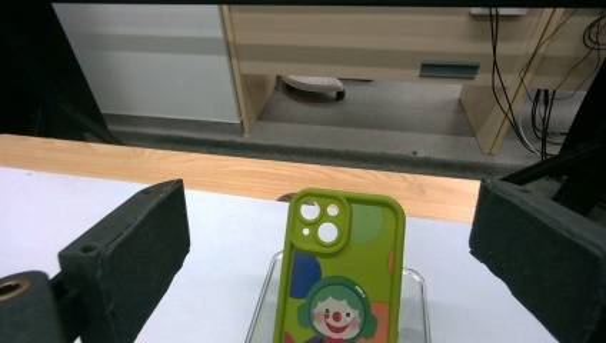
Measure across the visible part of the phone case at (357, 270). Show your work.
Physical size ≈ 7.4 cm
Edge pixels: (283, 264), (401, 275)
Apparent size = sqrt((401 - 283)^2 + (275 - 264)^2) = 119 px
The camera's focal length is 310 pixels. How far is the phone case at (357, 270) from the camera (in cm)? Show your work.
Distance from the camera = focal length * physical size / apparent size = 310 * 7.4 / 119 = 19.3 cm
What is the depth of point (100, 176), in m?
0.432
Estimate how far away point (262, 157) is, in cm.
147.6
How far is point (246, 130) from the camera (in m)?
1.613
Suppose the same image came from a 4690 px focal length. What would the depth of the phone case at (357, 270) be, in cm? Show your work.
Distance from the camera = focal length * physical size / apparent size = 4690 * 7.4 / 119 = 291.6 cm
